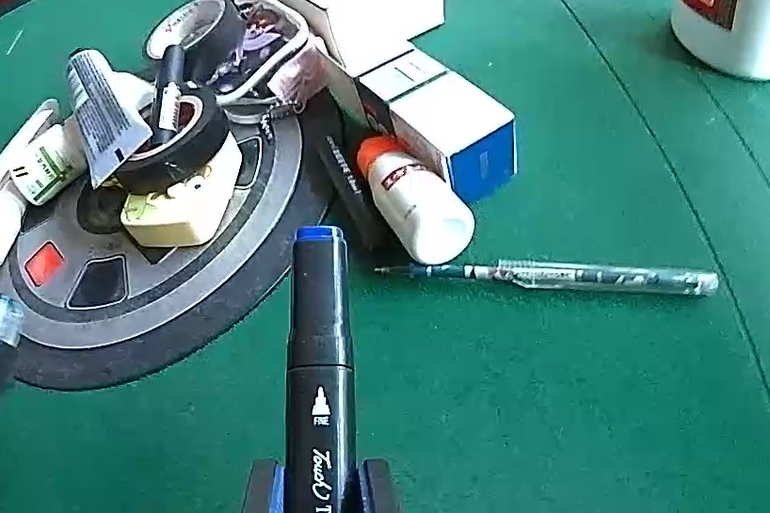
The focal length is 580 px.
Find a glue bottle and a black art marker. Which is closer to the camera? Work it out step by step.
Glue bottle: pixel (421, 197), depth ~ 20.1 cm
Black art marker: pixel (317, 470), depth ~ 11.2 cm
Compare the depths: 11.2 < 20.1
Closer: black art marker
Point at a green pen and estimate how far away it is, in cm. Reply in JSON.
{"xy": [562, 279], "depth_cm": 20.0}
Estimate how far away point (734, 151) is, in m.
0.21
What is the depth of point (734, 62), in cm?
21.9
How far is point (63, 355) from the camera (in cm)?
25.0
